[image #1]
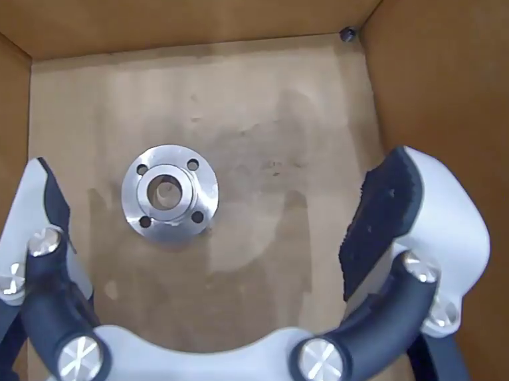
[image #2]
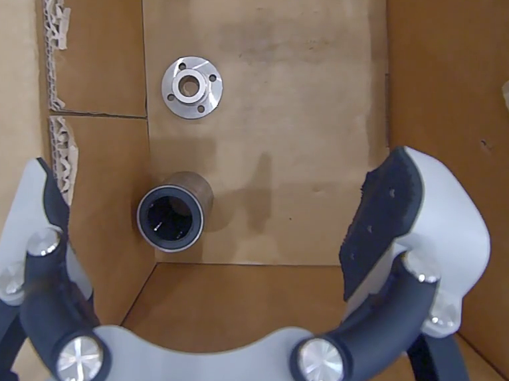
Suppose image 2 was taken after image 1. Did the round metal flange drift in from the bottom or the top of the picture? The bottom.
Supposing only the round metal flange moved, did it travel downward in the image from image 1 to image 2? No.
